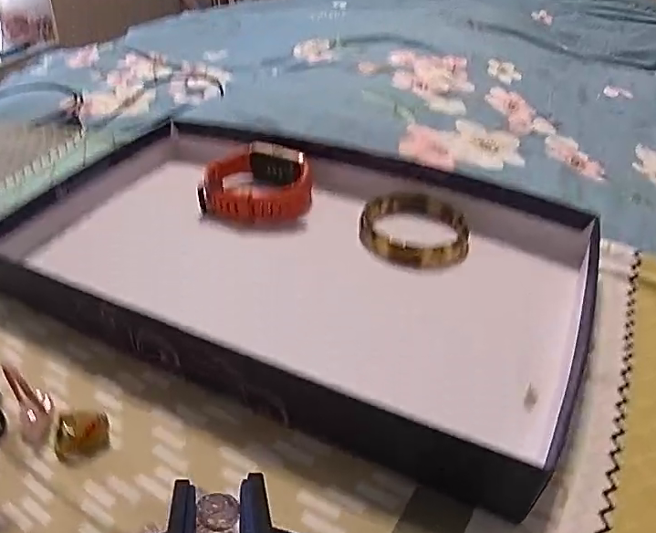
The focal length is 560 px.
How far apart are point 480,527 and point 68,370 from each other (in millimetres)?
183

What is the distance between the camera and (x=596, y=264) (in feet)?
0.836

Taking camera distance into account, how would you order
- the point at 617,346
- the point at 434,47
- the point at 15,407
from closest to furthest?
the point at 15,407, the point at 617,346, the point at 434,47

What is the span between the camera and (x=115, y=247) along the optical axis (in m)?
0.306

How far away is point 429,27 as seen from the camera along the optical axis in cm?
100.3

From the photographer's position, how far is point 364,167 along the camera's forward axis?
1.142ft

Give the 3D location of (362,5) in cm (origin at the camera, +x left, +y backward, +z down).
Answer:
(-12.7, -147.5, -74.3)

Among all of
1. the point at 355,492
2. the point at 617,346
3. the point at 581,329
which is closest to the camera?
the point at 355,492

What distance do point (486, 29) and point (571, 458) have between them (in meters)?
1.164

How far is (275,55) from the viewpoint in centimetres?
99.0

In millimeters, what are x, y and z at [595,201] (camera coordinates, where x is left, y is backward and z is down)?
(-279, -534, -76)

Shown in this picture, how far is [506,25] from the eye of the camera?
1223mm

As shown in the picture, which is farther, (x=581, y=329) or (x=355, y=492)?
(x=581, y=329)

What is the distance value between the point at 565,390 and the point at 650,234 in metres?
0.381

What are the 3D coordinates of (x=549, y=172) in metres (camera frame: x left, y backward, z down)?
(-0.242, -0.572, -0.107)

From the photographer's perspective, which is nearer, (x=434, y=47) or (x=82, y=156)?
(x=82, y=156)

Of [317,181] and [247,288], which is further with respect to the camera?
[317,181]

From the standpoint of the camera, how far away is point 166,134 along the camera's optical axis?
39.4cm

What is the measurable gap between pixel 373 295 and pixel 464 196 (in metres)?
0.097

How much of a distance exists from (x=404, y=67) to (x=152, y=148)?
485mm

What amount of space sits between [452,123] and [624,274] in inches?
14.50

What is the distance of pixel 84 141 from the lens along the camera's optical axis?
17.66 inches

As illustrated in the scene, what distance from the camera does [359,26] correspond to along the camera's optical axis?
0.992 meters
